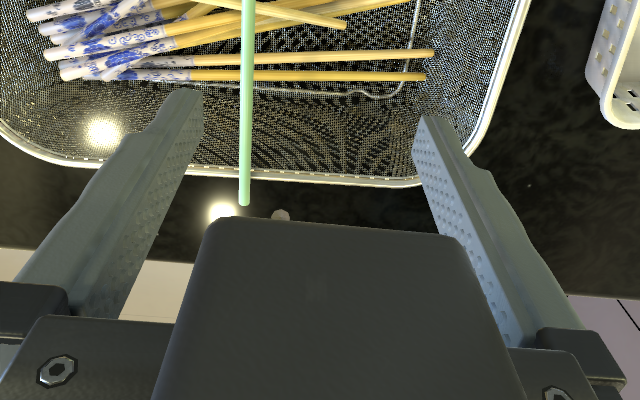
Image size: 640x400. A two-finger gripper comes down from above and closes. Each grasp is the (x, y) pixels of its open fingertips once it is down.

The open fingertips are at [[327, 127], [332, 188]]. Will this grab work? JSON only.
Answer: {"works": true}

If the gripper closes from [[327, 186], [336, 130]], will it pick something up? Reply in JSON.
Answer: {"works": true}

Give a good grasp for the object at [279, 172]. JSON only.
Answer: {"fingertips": [[348, 142], [348, 172]]}

